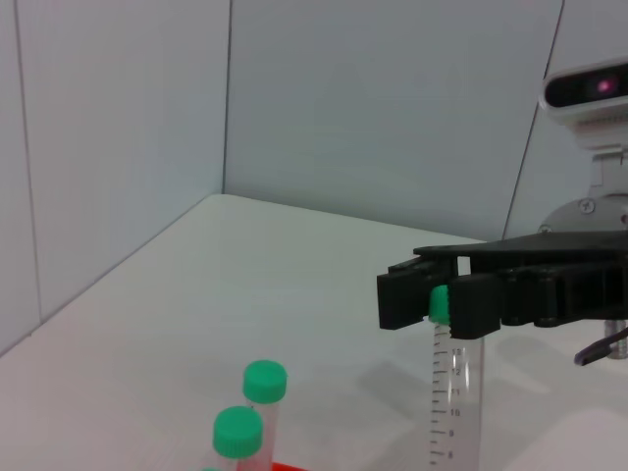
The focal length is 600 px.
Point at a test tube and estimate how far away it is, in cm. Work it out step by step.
Location: (238, 427)
Endpoints: (213, 438), (262, 438)
Apparent span = 262 - 213 = 49 px
True span: about 2.0 cm
Depth = focal length * true span / apparent span = 600 * 2.0 / 49 = 24.5 cm
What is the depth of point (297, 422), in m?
0.43
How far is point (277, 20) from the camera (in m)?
0.73
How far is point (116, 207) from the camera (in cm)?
56.9
